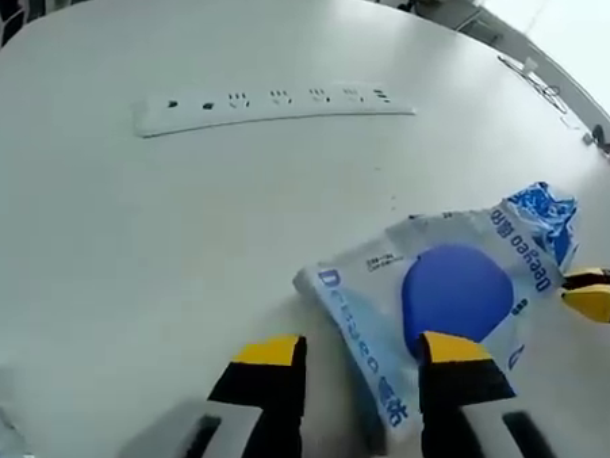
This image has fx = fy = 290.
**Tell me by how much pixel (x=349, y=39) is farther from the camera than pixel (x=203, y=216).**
About 22 centimetres.

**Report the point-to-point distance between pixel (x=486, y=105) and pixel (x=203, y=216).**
About 51 centimetres.

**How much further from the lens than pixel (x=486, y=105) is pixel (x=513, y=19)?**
About 99 centimetres.

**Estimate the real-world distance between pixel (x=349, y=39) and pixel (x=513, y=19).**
About 236 centimetres.

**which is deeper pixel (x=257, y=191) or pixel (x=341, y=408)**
Pixel (x=257, y=191).

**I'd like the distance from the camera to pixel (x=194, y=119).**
About 21 centimetres.

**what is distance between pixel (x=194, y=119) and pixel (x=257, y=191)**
About 9 centimetres.

